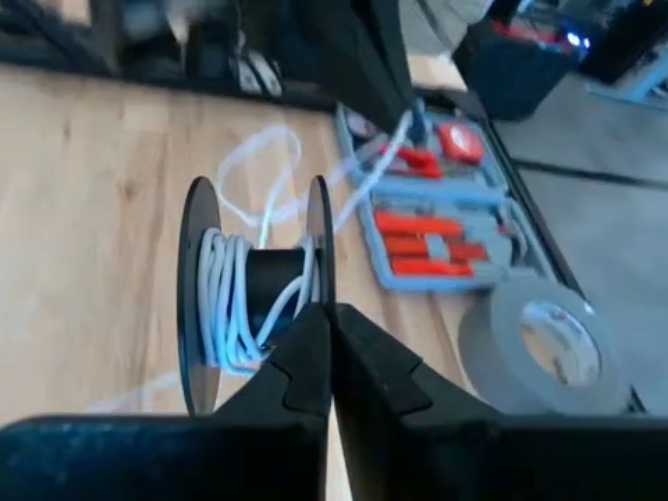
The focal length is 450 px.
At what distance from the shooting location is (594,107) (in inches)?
113.40

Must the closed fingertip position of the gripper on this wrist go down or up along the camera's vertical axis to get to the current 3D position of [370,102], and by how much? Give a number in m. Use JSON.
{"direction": "up", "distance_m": 0.081}

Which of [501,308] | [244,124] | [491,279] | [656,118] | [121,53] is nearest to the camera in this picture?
[121,53]

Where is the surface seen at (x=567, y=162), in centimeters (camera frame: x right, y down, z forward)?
(117.9, -45.2, 239.0)

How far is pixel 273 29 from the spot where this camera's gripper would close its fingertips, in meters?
0.139

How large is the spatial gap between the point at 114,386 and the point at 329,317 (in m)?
0.277

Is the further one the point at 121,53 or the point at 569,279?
the point at 569,279

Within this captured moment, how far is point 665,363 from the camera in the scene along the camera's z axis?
1755 mm

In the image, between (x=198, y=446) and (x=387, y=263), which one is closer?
(x=198, y=446)

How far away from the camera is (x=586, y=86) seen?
3.035m

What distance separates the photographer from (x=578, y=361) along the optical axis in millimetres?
431

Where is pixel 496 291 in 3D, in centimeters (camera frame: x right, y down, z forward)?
(14.5, 3.7, 42.0)

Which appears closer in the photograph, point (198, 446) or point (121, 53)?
point (198, 446)

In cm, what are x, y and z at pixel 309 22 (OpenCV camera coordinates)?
(-1.0, -9.4, 18.3)

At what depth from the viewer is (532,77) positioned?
2.192 m

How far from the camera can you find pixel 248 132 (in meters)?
0.501

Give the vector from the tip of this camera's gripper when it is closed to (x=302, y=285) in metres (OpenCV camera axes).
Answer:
(-0.008, -0.008, 0.016)

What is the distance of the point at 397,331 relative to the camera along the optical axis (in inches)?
16.37

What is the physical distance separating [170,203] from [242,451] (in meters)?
0.411

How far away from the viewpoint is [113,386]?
12.03 inches

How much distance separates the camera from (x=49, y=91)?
0.434 m

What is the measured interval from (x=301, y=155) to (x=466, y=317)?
0.813 feet

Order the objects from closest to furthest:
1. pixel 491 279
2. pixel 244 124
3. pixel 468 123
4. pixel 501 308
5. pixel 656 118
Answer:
pixel 501 308 → pixel 491 279 → pixel 244 124 → pixel 468 123 → pixel 656 118

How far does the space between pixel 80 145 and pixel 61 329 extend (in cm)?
19.4

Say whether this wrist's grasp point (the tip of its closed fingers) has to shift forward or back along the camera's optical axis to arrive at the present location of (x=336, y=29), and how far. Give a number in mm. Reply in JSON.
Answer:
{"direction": "forward", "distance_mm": 66}

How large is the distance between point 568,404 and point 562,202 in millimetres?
2006

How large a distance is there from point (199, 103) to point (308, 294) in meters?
0.443
